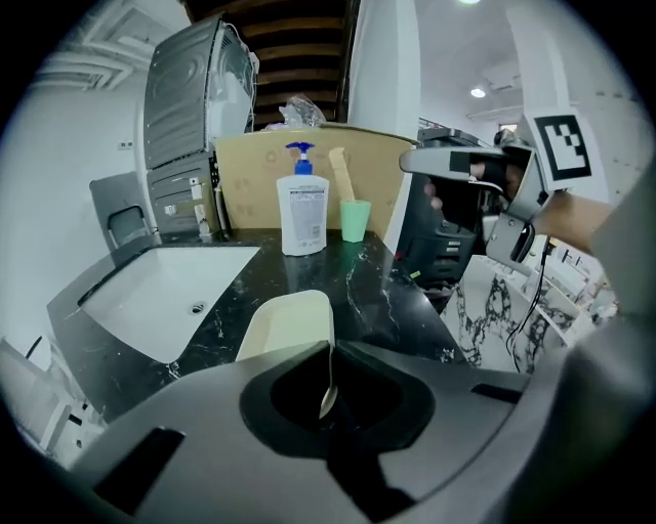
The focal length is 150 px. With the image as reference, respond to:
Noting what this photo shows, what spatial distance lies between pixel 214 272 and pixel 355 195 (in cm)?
41.5

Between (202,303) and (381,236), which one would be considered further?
(381,236)

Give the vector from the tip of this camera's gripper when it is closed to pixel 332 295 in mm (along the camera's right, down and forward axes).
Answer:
(-4, -11, 94)

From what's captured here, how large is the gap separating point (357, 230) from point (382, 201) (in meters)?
0.137

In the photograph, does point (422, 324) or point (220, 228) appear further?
point (220, 228)

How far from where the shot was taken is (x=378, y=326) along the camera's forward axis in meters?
0.162

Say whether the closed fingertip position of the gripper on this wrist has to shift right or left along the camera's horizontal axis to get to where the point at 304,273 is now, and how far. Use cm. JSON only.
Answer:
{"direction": "left", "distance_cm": 4.8}

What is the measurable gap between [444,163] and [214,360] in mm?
284

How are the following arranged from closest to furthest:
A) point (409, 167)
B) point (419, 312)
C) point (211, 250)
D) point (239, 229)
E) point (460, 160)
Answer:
point (460, 160), point (409, 167), point (419, 312), point (211, 250), point (239, 229)

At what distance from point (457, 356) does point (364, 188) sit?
395 millimetres

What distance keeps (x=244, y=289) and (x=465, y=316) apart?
0.714 meters

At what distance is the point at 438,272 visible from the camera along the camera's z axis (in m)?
0.863

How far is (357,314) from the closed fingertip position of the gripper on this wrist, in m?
0.071

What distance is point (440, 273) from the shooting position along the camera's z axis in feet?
2.841

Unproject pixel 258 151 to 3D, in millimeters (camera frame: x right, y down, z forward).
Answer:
(-174, -275, 313)

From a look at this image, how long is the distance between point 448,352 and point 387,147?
0.419 meters

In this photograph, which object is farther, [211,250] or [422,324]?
[211,250]

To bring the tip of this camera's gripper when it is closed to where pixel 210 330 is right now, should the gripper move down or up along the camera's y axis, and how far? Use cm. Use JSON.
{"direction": "down", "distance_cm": 2.0}

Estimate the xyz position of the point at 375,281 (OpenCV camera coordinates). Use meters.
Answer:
(0.071, 0.029, 0.233)

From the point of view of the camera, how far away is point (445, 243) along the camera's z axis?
2.565 feet

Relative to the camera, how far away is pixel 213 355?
11.4 centimetres

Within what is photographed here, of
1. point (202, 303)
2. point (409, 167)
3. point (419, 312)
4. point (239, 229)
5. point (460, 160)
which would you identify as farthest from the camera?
point (239, 229)

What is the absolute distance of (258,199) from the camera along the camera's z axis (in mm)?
387

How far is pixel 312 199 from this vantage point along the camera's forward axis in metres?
0.250

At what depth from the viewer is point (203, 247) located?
35.0 cm

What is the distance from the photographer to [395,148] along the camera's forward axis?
31.2 centimetres

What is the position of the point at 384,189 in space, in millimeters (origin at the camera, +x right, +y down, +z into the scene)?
(148, -199, 382)
